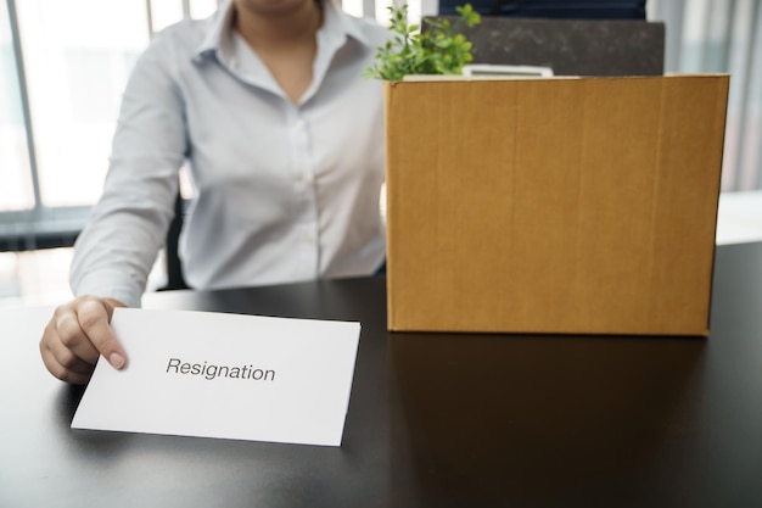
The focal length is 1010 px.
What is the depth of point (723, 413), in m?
0.891
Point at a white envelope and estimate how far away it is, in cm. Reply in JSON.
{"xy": [225, 377], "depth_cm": 87.9}
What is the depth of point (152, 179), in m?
1.377
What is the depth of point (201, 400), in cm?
87.4
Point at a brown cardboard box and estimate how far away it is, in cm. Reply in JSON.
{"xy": [553, 204], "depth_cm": 103.2}
